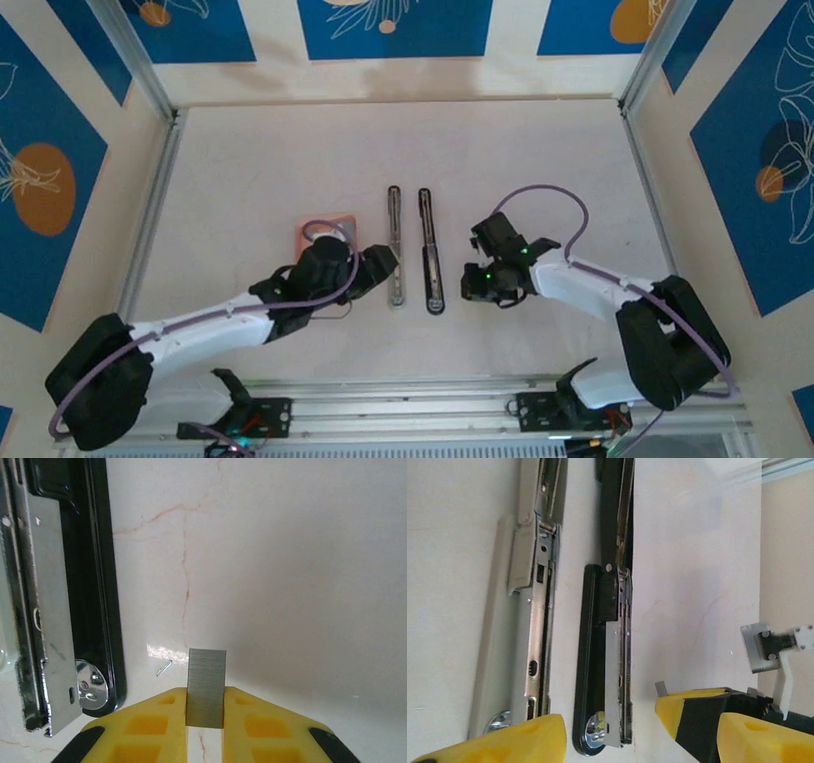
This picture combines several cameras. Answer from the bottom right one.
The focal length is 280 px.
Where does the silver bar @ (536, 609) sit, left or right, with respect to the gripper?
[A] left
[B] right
[A]
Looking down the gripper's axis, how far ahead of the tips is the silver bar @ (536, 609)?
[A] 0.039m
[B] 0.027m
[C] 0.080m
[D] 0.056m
[C]
